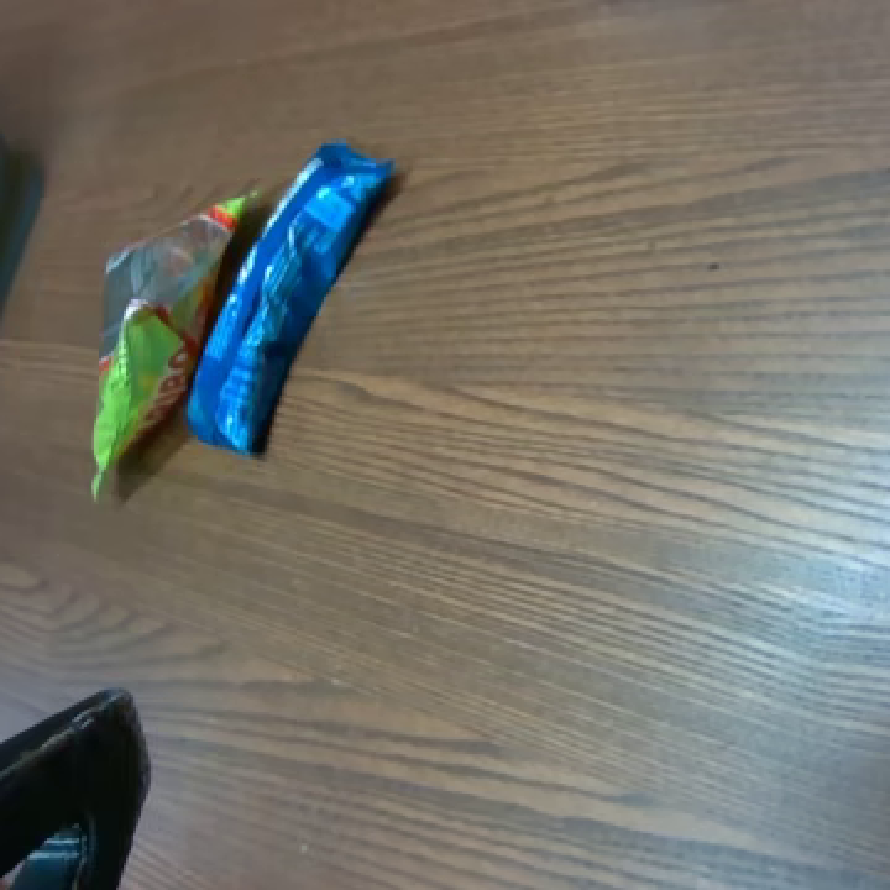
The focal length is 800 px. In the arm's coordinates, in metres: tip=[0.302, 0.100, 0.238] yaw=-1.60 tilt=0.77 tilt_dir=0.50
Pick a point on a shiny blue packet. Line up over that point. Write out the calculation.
Shiny blue packet: pixel (300, 250)
Going straight down, the gripper lands at: (807, 652)
Error right in the picture ≈ -0.255 m
Error up in the picture ≈ 0.214 m
Picture right, in the arm's axes = (cos(yaw), sin(yaw)) = (cos(-1.60), sin(-1.60)) = (-0.029, -1.000)
Picture up, in the arm's axes = (-sin(yaw), cos(yaw)) = (1.000, -0.029)
Move = error right × picture right + error up × picture up = -0.255 × (-0.029, -1.000) + 0.214 × (1.000, -0.029) = (0.221, 0.249) m
Goal = tip + move = (0.302, 0.100) + (0.221, 0.249) = (0.523, 0.349) m
Length of the move = √(0.221² + 0.249²) = 0.333 m
Lined up already (within 0.02 m)? 0.333 ≥ 0.02, so no
